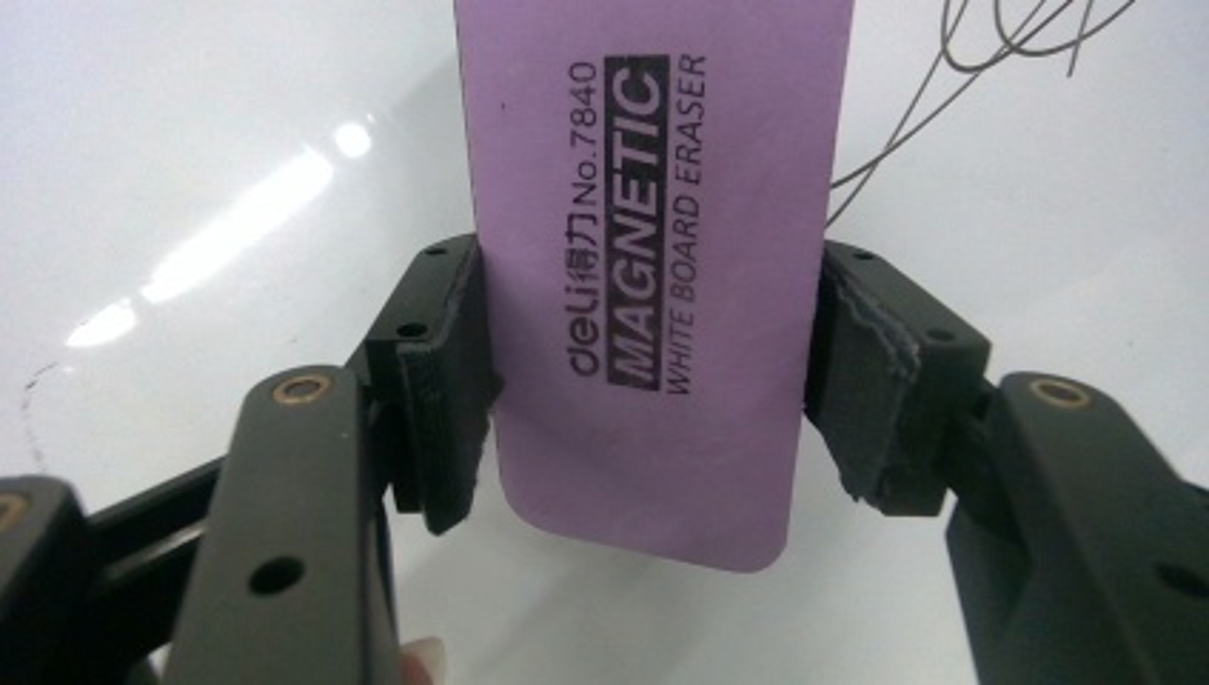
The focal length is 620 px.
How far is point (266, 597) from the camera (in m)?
0.049
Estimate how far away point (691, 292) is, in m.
0.096
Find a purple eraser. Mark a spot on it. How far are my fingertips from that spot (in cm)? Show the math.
Where the fingertips would meet: pixel (632, 316), depth ~ 10.8 cm
Purple eraser: pixel (651, 107), depth ~ 8.6 cm
Forward = object depth - fingertip depth = 8.6 - 10.8 = -2.2 cm
Right of the fingertips ~ 0.2 cm
Down from the fingertips ~ -2.8 cm
Straight-line distance = sqrt(forward**2 + right**2 + down**2) = sqrt((-2.2)**2 + 0.2**2 + (-2.8)**2) = 3.6 cm
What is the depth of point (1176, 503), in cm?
5.8
